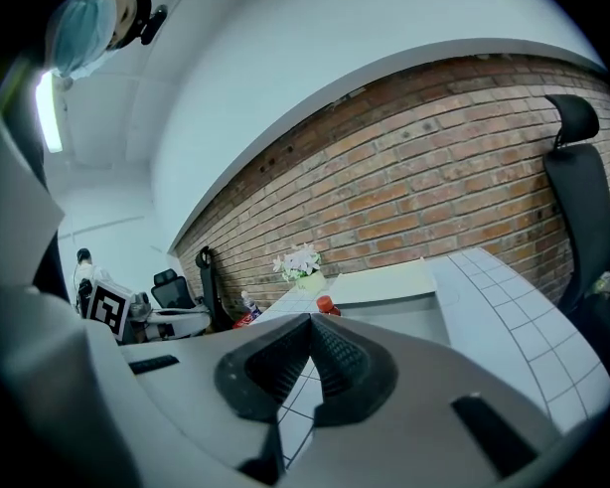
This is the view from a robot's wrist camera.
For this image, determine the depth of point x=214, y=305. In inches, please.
~39.5 in
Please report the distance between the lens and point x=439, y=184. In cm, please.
~37.8 cm
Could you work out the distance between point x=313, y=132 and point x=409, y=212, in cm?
~50.0 cm
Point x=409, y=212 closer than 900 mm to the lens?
yes
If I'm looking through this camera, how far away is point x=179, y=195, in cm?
~111.0 cm
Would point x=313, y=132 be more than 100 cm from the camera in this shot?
no
